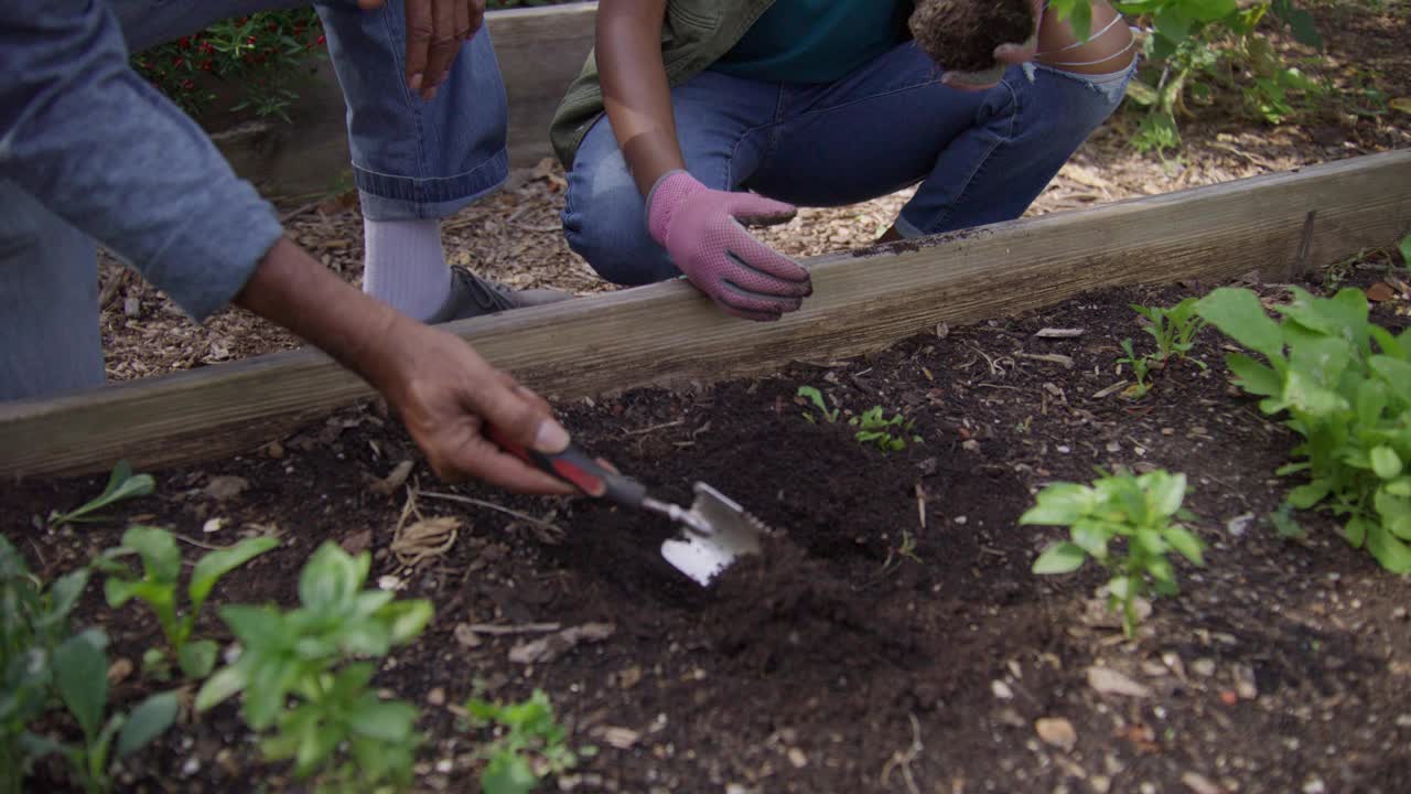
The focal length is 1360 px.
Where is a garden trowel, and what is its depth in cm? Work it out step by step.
Position in the image: (699, 522)
Opposite edges: (489, 433), (758, 553)
Span in pixels = √((758 − 489)² + (553 − 433)²) = 295 px
Actual span ≈ 25.1 cm
Depth = focal length × actual span / span in pixels = 1360 × 25.1 / 295 = 115.7 cm
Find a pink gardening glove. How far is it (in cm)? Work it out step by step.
Position in the image: (725, 246)
Opposite edges: (654, 185), (796, 308)
Span in pixels = √((796 − 654)² + (308 − 185)²) = 188 px
Actual span ≈ 19.1 cm
Depth = focal length × actual span / span in pixels = 1360 × 19.1 / 188 = 138.2 cm
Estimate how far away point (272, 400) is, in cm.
128.5
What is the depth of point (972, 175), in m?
1.67
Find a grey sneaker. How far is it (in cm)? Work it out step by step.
Position in the image: (487, 297)
Opposite edges: (447, 298), (570, 294)
Span in pixels = √((570 − 447)² + (298 − 294)²) = 123 px
Actual span ≈ 14.9 cm
Depth = focal length × actual span / span in pixels = 1360 × 14.9 / 123 = 164.7 cm
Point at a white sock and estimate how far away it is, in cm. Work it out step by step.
Position in the image: (406, 265)
Opposite edges: (381, 221), (432, 314)
Span in pixels = √((432 − 381)² + (314 − 221)²) = 106 px
Actual span ≈ 12.2 cm
Depth = focal length × actual span / span in pixels = 1360 × 12.2 / 106 = 156.5 cm
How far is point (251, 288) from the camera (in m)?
1.10
